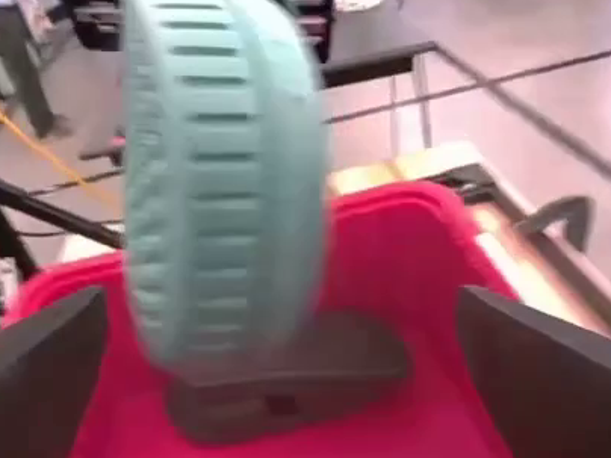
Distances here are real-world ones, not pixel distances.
Q: Can you measure the spot at pixel [331, 411] to the spot at pixel [555, 56]? A rough figure will do.
A: ~317 cm
Q: Can you measure the spot at pixel [589, 272] to the spot at pixel [465, 111]? A rough figure will do.
A: ~231 cm
Q: Can you measure the spot at pixel [324, 452] to the spot at pixel [357, 73]? A rough figure will do.
A: ~75 cm
Q: Depth of the spot at pixel [589, 272] from the viewer? A rough figure will do.
A: It's roughly 63 cm from the lens.
